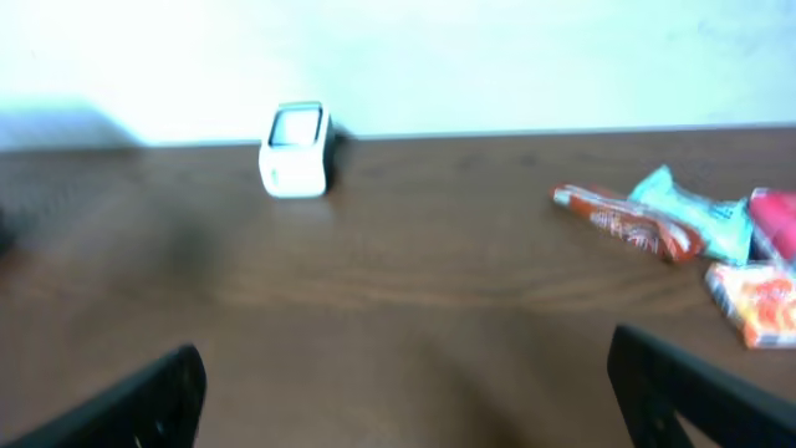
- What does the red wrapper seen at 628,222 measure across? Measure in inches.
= 1.6
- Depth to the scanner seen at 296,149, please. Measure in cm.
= 52.0
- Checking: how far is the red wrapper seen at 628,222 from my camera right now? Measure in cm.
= 42.4
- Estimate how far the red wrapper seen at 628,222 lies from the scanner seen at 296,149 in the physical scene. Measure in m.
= 0.397
